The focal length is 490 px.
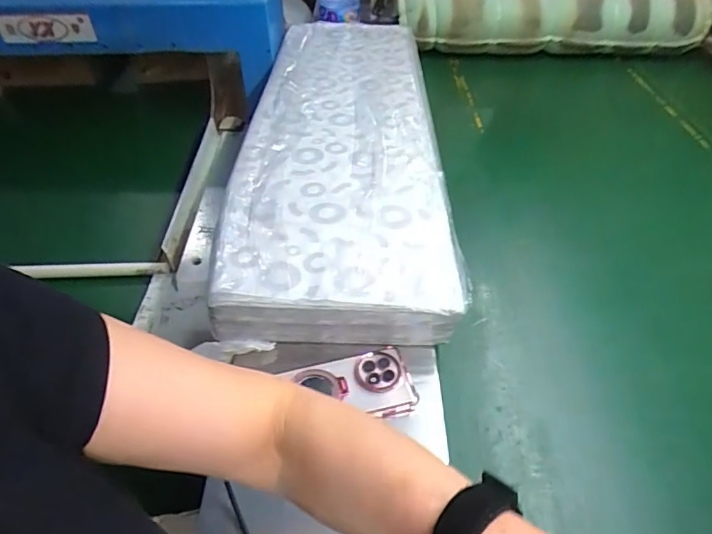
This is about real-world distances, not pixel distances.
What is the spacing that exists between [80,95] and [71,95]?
0.089 ft

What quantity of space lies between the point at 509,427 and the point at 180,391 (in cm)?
39.2

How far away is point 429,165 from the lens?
27.63 inches

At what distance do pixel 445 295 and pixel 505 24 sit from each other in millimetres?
1215

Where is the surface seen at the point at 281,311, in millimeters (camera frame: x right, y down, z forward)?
(-83, 49, 542)

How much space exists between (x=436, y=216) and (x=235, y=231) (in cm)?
26.3

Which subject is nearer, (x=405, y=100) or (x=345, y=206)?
(x=345, y=206)

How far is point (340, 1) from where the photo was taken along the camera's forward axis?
1176 mm

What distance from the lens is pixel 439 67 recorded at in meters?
1.317

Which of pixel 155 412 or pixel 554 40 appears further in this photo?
pixel 554 40

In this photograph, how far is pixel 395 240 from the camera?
61.6 centimetres

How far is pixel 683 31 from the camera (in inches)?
51.87

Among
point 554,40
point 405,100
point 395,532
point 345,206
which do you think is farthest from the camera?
point 554,40

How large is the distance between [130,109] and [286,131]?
1.994 feet

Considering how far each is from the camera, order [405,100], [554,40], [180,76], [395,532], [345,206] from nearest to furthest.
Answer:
1. [395,532]
2. [345,206]
3. [405,100]
4. [180,76]
5. [554,40]

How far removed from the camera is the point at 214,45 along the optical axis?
3.209ft

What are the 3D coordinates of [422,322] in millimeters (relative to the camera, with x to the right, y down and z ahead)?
(75, 63, 550)

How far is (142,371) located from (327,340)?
32.2 centimetres

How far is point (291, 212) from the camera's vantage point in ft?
2.112

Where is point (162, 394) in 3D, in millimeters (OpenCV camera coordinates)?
(-106, 70, 268)

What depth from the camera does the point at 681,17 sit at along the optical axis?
4.303 ft

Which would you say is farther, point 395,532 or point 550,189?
point 550,189

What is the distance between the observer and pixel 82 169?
1207mm
